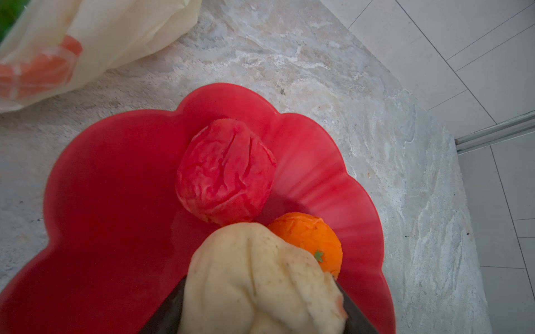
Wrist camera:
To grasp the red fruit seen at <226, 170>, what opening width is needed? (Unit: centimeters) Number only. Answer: 6.3
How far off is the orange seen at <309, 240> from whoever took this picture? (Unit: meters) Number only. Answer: 0.124
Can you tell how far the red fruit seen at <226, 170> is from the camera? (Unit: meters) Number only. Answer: 0.118
